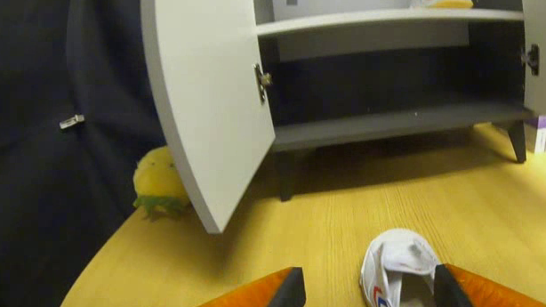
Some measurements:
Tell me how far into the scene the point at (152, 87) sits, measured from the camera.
Approx. 7.4 in.

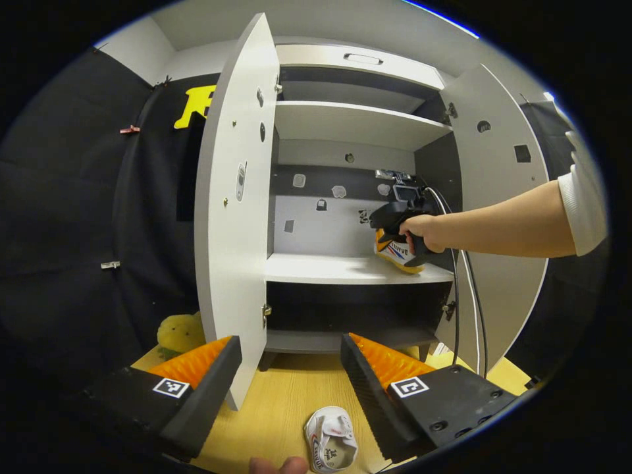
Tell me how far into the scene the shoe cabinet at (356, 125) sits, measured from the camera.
Approx. 20.1 in.

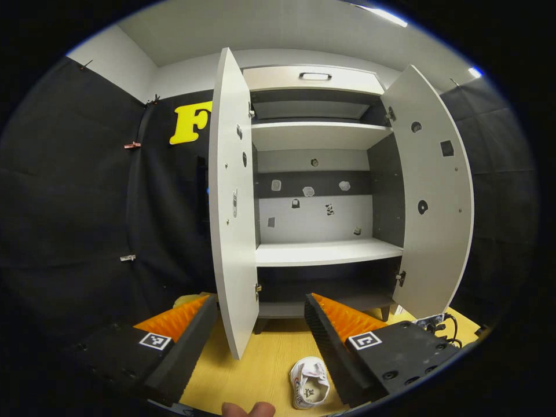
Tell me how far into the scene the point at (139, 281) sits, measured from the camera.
Approx. 29.8 in.

